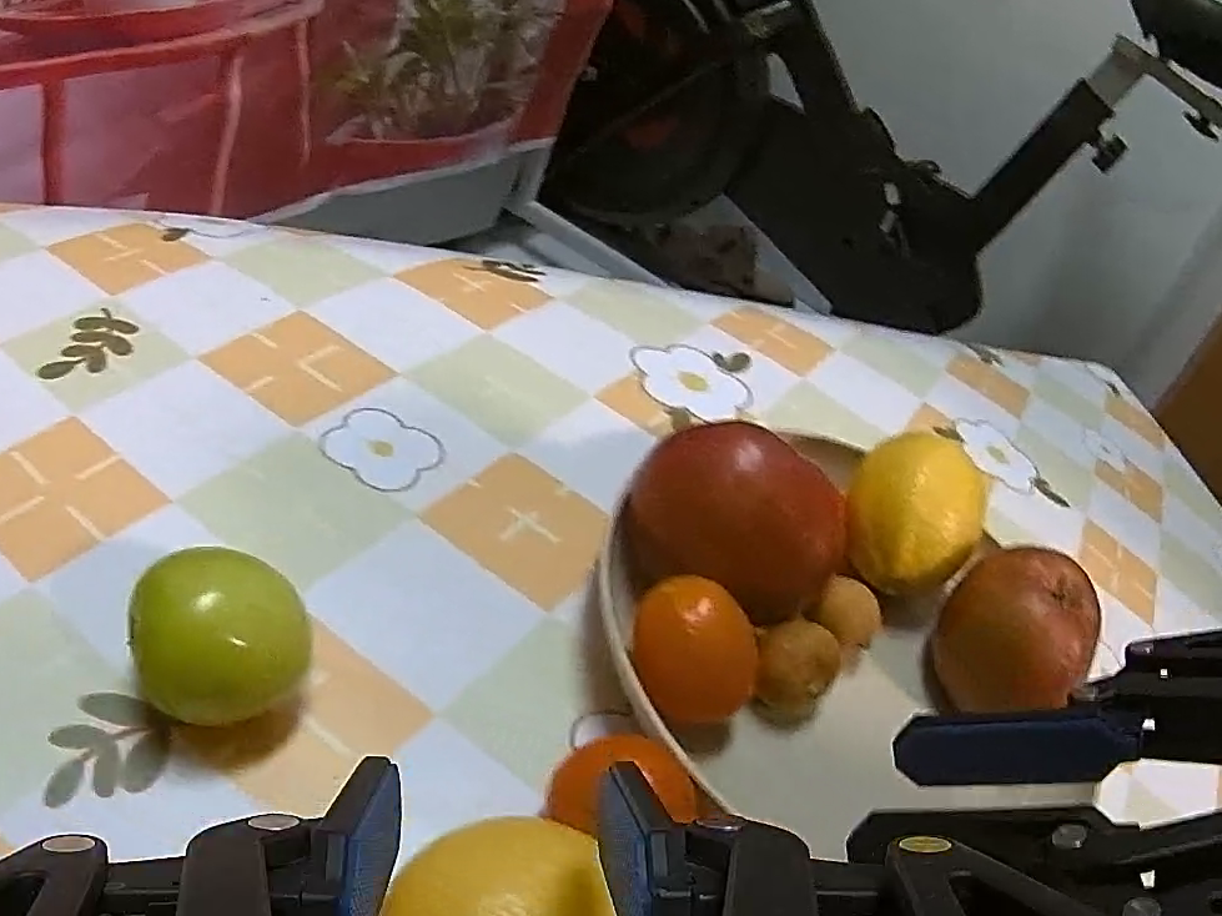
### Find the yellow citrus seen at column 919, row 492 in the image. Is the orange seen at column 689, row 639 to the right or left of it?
left

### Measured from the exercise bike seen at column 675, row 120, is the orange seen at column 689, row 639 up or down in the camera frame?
down

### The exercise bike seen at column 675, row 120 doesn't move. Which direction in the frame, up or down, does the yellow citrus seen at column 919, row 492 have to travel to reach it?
up

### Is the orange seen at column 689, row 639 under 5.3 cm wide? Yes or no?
Yes

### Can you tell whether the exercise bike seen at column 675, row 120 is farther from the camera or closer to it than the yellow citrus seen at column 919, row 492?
farther

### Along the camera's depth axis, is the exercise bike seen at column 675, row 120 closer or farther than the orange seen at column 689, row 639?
farther

